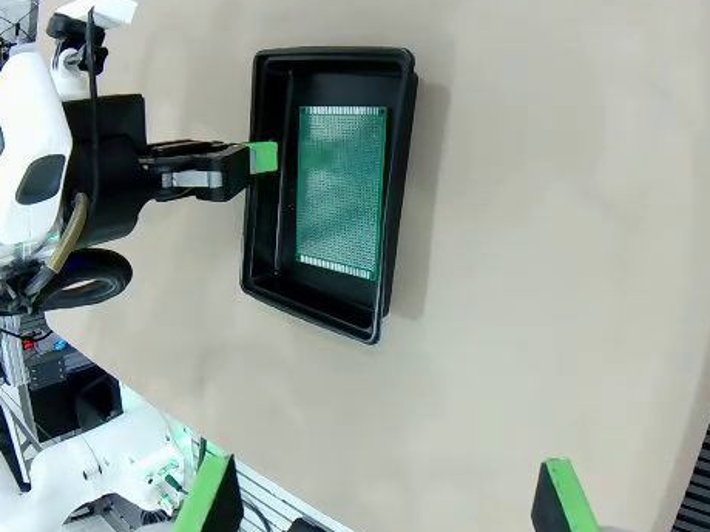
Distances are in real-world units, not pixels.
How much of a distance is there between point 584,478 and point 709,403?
3.77 inches

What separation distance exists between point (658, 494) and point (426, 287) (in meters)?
0.201

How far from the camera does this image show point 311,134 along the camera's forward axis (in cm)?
40.5

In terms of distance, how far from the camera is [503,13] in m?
0.296

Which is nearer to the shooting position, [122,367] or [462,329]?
[462,329]

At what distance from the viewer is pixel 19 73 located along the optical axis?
8.85 inches

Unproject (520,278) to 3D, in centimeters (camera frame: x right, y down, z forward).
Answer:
(9.9, 0.6, 31.9)

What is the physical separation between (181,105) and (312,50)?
20.5 centimetres

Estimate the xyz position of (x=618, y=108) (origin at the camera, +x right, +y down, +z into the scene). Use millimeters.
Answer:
(140, -87, 266)

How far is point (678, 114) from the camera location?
245mm

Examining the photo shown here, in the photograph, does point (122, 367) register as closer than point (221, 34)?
No

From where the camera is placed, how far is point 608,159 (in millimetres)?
274

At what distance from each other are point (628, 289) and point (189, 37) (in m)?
0.438

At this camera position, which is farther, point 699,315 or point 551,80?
point 551,80

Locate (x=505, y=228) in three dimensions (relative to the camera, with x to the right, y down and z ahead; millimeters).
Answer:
(90, -23, 321)

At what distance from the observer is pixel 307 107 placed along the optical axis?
0.403 m

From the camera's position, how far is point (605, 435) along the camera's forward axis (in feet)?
0.972

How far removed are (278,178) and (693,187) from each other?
0.971ft

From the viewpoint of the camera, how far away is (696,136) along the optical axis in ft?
0.790

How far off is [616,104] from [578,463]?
8.53 inches

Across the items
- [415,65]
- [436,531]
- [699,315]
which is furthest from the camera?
[436,531]

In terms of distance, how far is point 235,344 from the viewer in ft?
1.672

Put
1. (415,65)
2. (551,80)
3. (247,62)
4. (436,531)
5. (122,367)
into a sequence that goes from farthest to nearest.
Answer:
(122,367) → (247,62) → (436,531) → (415,65) → (551,80)
